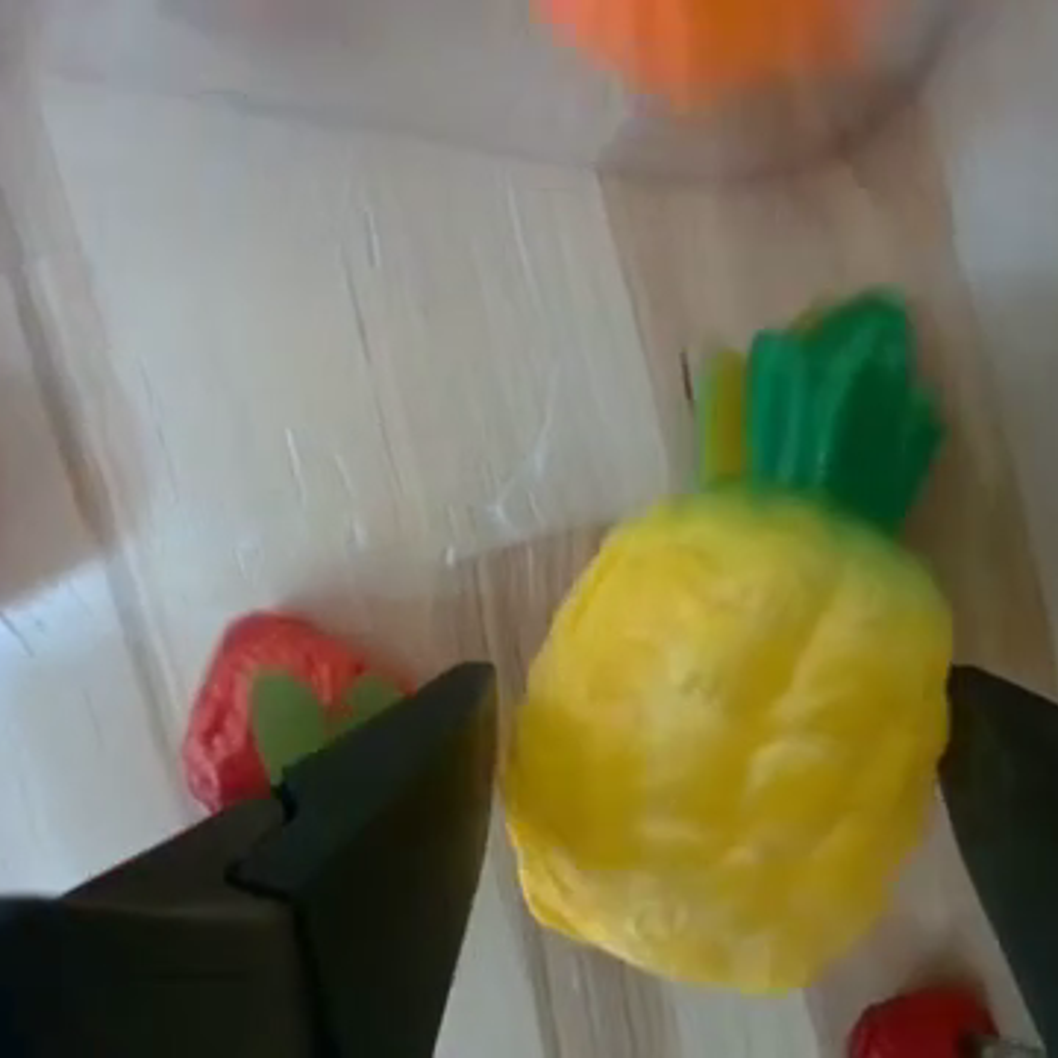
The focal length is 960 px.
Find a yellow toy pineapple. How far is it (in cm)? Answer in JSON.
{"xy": [730, 736], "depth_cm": 9.4}
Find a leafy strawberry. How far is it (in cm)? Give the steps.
Location: (292, 689)
Edges: (183, 755), (342, 643)
Size in pixels = sqrt((342 - 183)^2 + (755 - 643)^2) = 194 px
Actual size ≈ 2.5 cm
Depth = focal length * actual size / size in pixels = 960 * 2.5 / 194 = 12.4 cm
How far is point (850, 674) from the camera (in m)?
0.095
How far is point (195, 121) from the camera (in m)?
0.146
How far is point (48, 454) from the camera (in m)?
0.162
